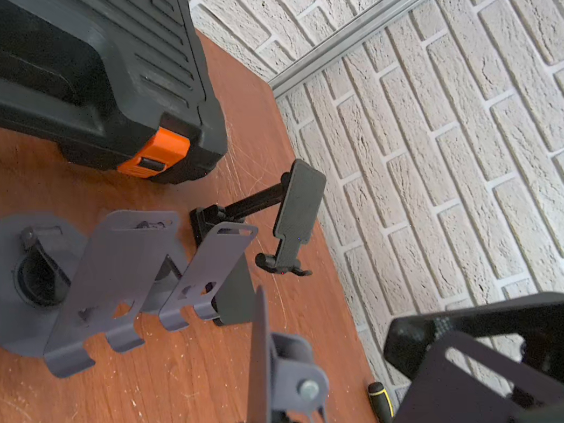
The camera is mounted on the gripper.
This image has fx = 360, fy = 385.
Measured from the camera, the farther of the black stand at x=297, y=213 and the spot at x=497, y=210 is the spot at x=497, y=210.
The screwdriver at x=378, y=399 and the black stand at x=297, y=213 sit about 400 mm from each other.
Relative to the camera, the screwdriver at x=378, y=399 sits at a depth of 580 mm.
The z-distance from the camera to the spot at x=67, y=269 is 205 mm.
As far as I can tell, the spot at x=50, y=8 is 207 mm from the camera.
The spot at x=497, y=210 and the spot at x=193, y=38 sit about 533 mm from each other.
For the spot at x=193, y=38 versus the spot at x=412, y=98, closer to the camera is the spot at x=193, y=38.
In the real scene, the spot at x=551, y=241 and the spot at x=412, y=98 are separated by 315 mm, point to point.
